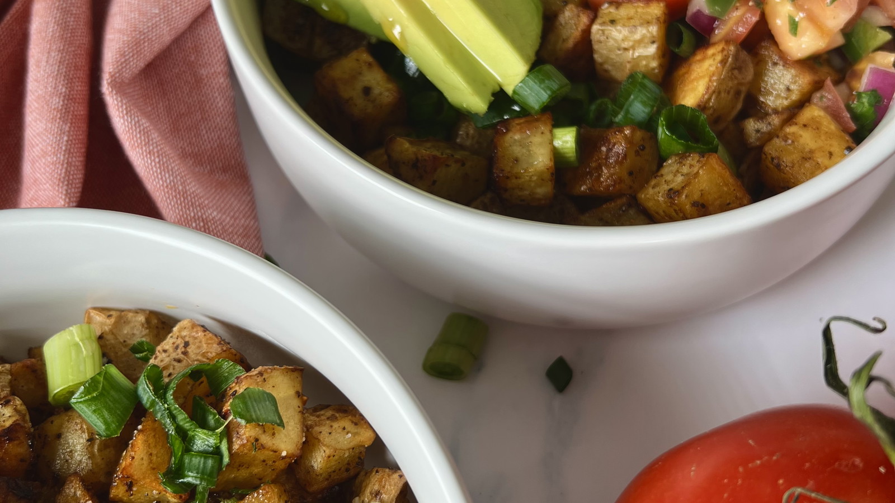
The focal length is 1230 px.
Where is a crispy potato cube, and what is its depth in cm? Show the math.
Position in the image: (264, 439)
Edges: (244, 488), (286, 367)
Apparent span = √((286 - 244)² + (488 - 367)²) = 128 px
Real span ≈ 2.3 cm
Distance from the camera = focal length × real span / apparent span = 1230 × 2.3 / 128 = 22.1 cm
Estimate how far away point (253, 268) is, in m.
0.22
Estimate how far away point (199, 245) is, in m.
0.23
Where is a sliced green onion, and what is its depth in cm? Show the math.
Position in the image: (71, 361)
Edges: (53, 404), (87, 323)
Apparent span = √((87 - 53)² + (404 - 323)²) = 88 px
Real span ≈ 1.7 cm
Distance from the camera = focal length × real span / apparent span = 1230 × 1.7 / 88 = 23.8 cm
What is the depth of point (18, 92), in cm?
28.3
